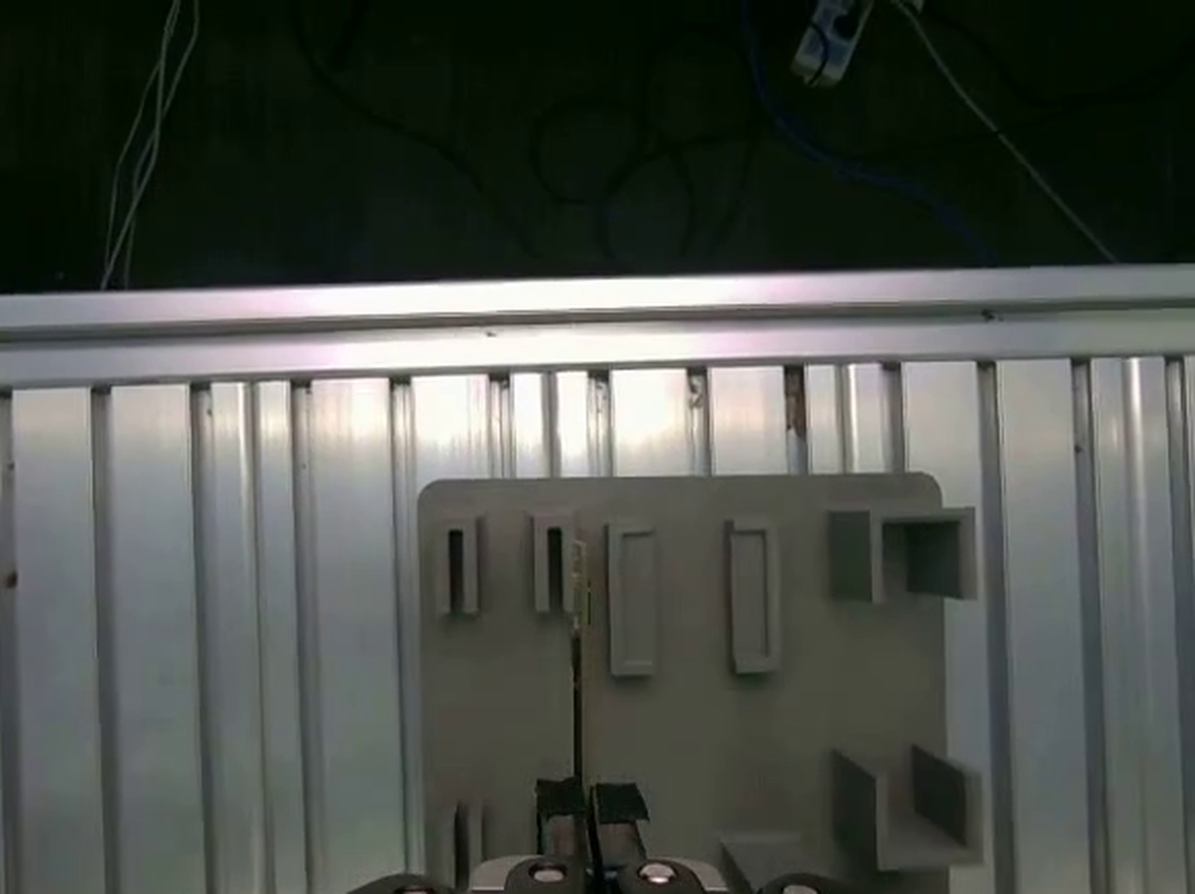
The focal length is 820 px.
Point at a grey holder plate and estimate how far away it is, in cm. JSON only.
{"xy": [784, 720], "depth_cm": 31.9}
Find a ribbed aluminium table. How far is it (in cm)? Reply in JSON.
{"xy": [149, 681], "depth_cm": 32.2}
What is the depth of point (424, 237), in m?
1.16
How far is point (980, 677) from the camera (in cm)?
32.7
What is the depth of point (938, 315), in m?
0.34
